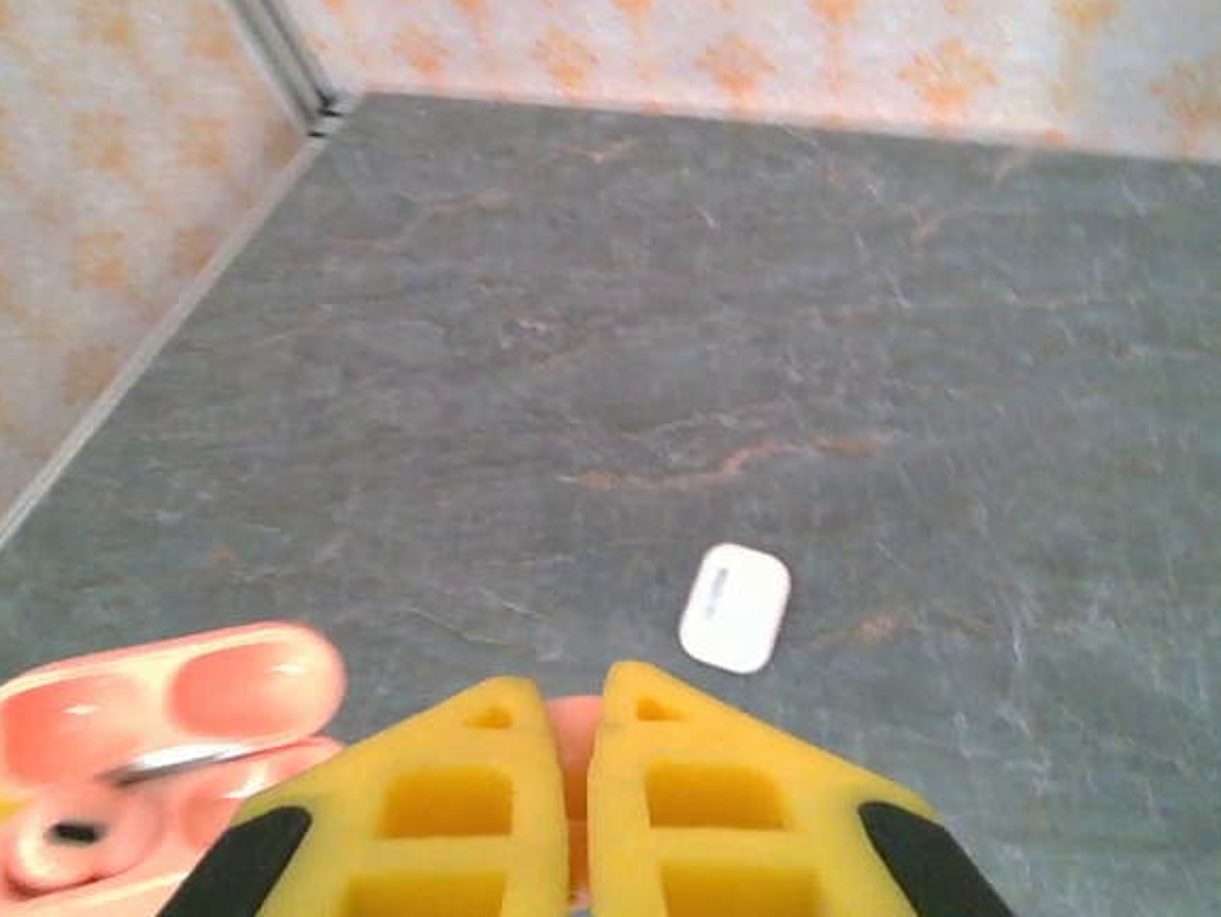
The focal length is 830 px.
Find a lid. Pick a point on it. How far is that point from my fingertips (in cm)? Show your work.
Where the fingertips would meet: pixel (582, 712), depth: about 9.3 cm
Lid: pixel (245, 688), depth: about 14.9 cm
Ahead = object depth - fingertip depth = 14.9 - 9.3 = 5.6 cm
Right of the fingertips: about -6.1 cm
Down from the fingertips: about 1.7 cm
Distance = sqrt(ahead^2 + right^2 + down^2) = sqrt(5.6^2 + (-6.1)^2 + 1.7^2) = 8.5 cm
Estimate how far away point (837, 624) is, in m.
0.397
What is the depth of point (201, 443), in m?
0.571
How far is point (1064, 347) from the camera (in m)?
0.447
